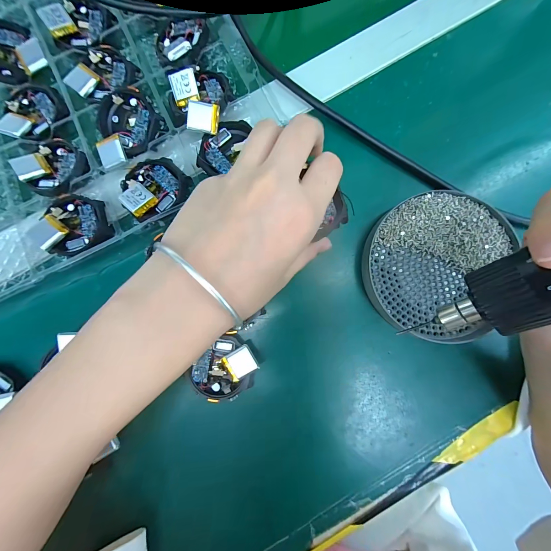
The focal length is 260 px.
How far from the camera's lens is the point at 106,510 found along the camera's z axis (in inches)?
7.36

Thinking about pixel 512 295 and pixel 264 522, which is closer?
pixel 512 295

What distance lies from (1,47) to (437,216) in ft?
1.321

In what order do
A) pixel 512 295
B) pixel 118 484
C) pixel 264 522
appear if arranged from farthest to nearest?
pixel 264 522
pixel 118 484
pixel 512 295

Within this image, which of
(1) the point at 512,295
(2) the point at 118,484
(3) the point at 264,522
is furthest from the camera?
(3) the point at 264,522

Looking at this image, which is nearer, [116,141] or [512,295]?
[512,295]

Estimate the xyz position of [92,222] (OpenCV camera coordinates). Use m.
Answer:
(-0.146, -0.042, 0.203)

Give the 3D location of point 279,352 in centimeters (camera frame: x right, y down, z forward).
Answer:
(0.4, 8.0, 26.8)

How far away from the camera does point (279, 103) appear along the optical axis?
222 mm

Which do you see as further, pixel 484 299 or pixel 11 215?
pixel 11 215

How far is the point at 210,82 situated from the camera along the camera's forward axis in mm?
214

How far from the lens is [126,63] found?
0.220 metres

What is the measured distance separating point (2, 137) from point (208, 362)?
10.26 inches

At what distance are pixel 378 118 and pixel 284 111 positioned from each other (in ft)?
0.265

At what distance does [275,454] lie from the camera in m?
0.250

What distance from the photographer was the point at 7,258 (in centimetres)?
21.1

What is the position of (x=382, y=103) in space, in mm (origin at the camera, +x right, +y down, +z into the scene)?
(93, -149, 222)

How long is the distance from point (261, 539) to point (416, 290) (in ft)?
0.824

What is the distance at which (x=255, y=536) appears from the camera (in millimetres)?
222

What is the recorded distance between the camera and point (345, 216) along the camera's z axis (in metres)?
0.159

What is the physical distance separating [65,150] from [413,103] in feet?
0.983

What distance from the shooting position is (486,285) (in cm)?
11.8

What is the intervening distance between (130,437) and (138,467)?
0.024 meters
